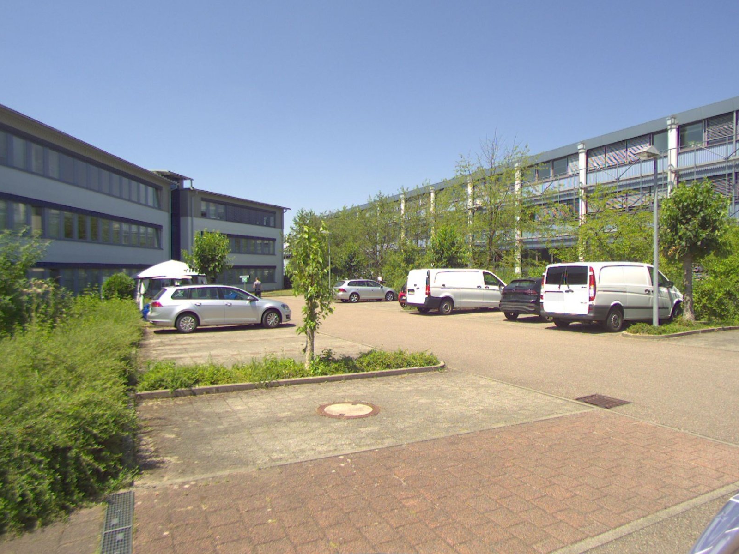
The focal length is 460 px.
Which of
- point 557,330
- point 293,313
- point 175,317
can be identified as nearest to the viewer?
point 557,330

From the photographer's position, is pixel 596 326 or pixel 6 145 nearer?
pixel 596 326

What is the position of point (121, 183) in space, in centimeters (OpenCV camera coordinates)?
(-1773, -642, 3304)

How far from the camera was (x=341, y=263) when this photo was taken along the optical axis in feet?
102

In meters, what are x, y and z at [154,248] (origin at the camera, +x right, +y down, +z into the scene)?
(-17.55, -2.24, 37.79)

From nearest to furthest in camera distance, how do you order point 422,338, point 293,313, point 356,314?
point 422,338 < point 356,314 < point 293,313

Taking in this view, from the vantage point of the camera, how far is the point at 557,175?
33.7 meters

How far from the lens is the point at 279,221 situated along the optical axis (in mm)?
56349

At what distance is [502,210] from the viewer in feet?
108

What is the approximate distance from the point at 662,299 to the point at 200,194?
4084 cm

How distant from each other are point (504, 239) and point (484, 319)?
1828cm

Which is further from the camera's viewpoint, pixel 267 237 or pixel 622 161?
pixel 267 237

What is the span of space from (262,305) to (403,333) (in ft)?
16.8

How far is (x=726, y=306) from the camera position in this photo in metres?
13.9

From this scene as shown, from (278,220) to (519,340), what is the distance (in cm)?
4841

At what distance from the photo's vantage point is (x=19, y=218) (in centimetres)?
2357

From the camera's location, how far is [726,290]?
13850 mm

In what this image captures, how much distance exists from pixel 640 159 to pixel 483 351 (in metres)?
24.7

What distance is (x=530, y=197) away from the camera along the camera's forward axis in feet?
95.8

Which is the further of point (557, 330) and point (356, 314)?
point (356, 314)

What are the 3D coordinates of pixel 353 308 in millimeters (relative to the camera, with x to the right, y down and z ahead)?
(-804, 1517, 22996)

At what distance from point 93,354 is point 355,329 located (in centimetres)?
922

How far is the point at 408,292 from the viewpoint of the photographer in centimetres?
1984
